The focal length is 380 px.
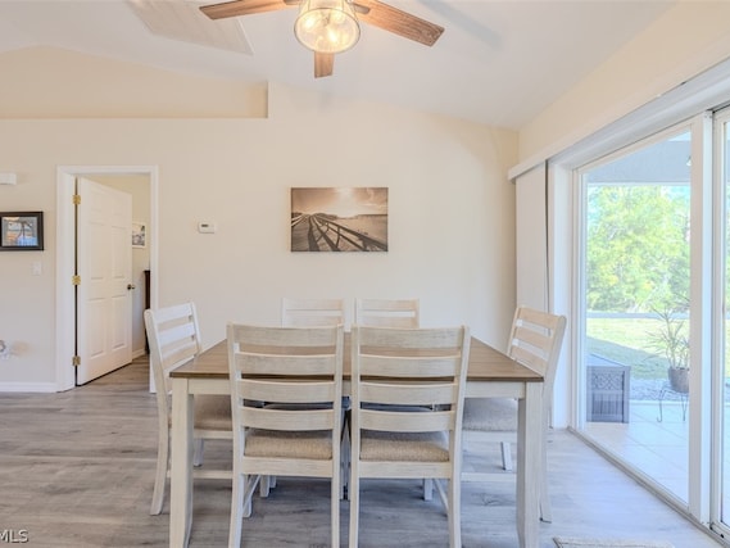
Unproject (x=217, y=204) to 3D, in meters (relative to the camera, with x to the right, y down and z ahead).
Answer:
(-1.31, -0.61, 3.25)

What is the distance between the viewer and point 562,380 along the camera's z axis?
2.80m

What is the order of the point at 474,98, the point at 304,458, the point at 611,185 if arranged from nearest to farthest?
the point at 304,458, the point at 611,185, the point at 474,98

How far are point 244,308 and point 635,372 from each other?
288cm

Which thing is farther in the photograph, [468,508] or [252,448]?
[468,508]

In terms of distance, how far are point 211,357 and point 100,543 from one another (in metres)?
0.86

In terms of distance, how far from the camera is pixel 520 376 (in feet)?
4.83

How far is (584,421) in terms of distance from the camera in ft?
8.83

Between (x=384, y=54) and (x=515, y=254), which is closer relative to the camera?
(x=384, y=54)

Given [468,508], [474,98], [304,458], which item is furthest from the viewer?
[474,98]

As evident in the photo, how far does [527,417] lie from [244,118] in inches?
123

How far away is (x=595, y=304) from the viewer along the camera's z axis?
2623 millimetres

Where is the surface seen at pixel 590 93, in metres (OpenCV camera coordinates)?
(1.36, -1.10, 2.34)

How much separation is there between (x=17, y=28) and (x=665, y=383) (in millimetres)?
5394

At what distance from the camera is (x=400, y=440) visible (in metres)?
1.52

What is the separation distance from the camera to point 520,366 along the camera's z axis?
165 centimetres

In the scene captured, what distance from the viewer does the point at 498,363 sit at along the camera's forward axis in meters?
1.67

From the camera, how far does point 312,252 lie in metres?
3.26

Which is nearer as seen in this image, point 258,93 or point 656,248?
point 656,248

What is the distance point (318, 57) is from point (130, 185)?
12.2 feet

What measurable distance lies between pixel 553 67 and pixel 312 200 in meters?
1.94

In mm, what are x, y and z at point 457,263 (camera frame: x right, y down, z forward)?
(806, -90, 3345)

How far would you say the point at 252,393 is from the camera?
1377mm
